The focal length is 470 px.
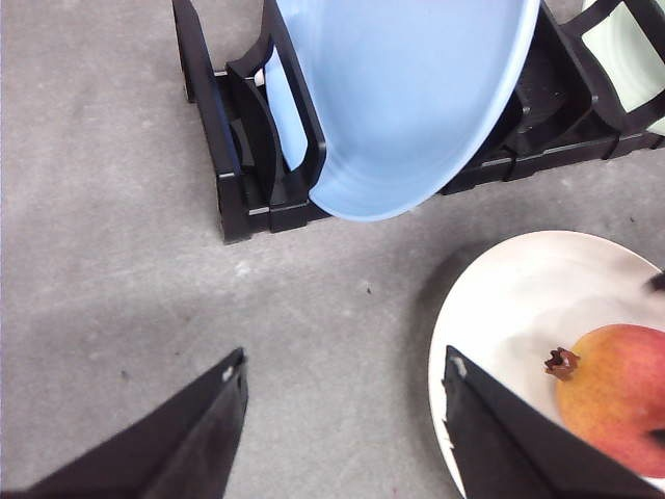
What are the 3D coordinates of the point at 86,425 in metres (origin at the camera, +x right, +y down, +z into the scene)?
(-0.134, 0.091, 0.245)

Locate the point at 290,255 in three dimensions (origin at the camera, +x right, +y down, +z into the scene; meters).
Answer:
(-0.036, 0.004, 0.301)

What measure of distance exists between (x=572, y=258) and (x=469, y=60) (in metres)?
0.18

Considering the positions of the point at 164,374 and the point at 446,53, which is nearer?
the point at 446,53

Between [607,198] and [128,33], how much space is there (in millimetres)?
377

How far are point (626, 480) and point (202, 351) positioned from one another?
0.771 feet

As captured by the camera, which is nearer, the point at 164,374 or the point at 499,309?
the point at 164,374

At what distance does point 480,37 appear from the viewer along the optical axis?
0.19m

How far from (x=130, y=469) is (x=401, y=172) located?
0.668 feet

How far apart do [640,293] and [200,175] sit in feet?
1.01

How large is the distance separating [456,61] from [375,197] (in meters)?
0.08

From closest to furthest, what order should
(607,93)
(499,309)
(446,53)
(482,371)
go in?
(482,371) < (446,53) < (499,309) < (607,93)

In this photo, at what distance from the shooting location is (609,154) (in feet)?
1.23

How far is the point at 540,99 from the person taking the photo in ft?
1.05

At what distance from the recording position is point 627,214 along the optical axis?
14.43 inches

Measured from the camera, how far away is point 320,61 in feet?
1.00

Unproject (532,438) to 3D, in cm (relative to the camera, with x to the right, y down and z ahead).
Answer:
(3.3, 3.3, 8.3)

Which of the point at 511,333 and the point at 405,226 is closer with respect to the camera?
the point at 511,333

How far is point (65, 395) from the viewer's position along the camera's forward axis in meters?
0.25

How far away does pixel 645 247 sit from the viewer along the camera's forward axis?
1.176 feet

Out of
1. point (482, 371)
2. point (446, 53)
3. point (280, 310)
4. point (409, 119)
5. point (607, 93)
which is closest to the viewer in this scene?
point (482, 371)

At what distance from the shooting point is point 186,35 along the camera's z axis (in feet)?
0.84

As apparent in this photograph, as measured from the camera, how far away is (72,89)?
0.31 m
